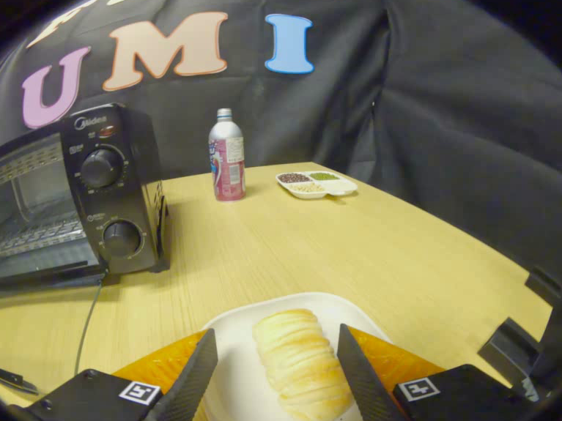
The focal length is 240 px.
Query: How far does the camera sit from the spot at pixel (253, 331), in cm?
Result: Approximately 15.0 cm
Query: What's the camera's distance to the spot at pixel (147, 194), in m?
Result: Approximately 0.210 m
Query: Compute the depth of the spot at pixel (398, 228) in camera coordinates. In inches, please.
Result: Approximately 13.2 in
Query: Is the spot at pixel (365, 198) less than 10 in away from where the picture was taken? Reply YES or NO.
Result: NO
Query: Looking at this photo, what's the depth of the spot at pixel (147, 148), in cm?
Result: Approximately 25.4 cm
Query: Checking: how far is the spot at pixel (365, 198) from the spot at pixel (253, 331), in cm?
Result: Approximately 39.4 cm
